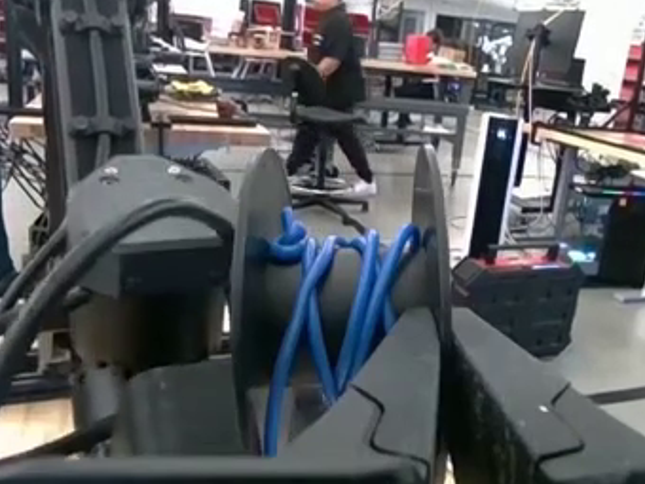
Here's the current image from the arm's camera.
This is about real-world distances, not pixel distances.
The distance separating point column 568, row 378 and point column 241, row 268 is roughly 7.9 ft.
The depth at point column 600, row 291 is 10.2 ft.
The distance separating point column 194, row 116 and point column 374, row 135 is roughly 11.5 ft.
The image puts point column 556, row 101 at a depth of 11.3 ft.
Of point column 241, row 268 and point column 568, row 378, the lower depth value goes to point column 241, row 268.
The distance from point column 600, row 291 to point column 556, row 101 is 3.7 ft.
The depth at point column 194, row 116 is 7.2 ft.
